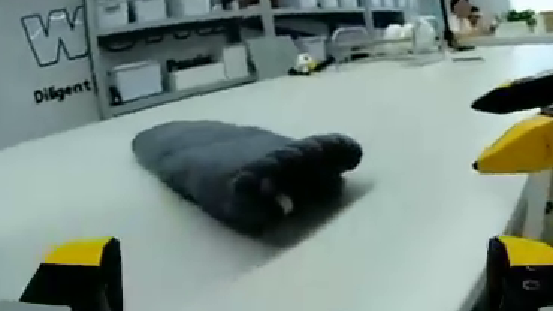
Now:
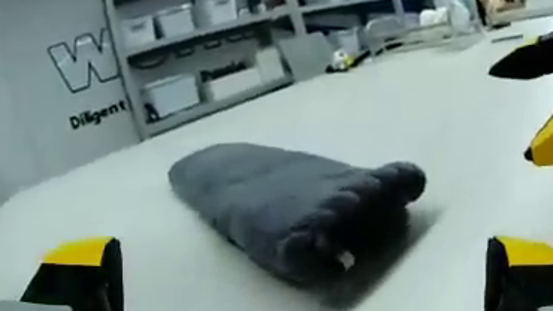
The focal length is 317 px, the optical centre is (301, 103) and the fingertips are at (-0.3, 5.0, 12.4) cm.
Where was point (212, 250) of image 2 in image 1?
[169, 205]
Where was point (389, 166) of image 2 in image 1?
[331, 135]
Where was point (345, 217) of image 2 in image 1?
[289, 166]
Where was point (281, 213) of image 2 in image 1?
[233, 162]
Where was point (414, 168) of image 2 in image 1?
[353, 142]
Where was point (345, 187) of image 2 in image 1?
[291, 144]
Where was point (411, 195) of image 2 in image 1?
[348, 164]
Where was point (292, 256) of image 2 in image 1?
[239, 194]
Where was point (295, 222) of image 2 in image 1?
[244, 165]
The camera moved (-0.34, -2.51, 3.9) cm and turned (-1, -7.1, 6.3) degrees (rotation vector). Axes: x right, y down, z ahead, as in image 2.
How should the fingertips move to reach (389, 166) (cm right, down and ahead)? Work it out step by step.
In image 1: (331, 135)
Lens distortion: small
Without the rotation = (331, 135) rotated by (1, 7.1, -6.3) degrees = (374, 124)
Disparity in y = 124 - 166 = -42 px
Pixels from centre = 124 - 103 = 21 px
Depth = (focal length * move down - pixels from centre * move ahead) / disparity = (317 * (-2.51) - 21 * 3.9) / (-42) = (-795.67 - 81.9) / (-42) = -877.57 / (-42) = 20.9 cm
Right of the camera ≈ 6.0 cm
Down from the camera ≈ 4.3 cm
Offset = (right, down, depth) - fingertips = (6.0, 4.3, 20.9) - (-0.3, 5.0, 12.4) = (6.3, -0.7, 8.5) cm
Between the fingers? no
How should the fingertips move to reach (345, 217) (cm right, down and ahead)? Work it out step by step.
In image 1: (289, 166)
Lens distortion: small
Without the rotation = (289, 166) rotated by (1, 7.1, -6.3) degrees = (335, 159)
Disparity in y = 159 - 217 = -58 px
Pixels from centre = 159 - 103 = 56 px
Depth = (focal length * move down - pixels from centre * move ahead) / disparity = (317 * (-2.51) - 56 * 3.9) / (-58) = (-795.67 - 218.4) / (-58) = -1014.07 / (-58) = 17.5 cm
Right of the camera ≈ 2.6 cm
Down from the camera ≈ 6.6 cm
Offset = (right, down, depth) - fingertips = (2.6, 6.6, 17.5) - (-0.3, 5.0, 12.4) = (2.9, 1.6, 5.1) cm
Between the fingers? no
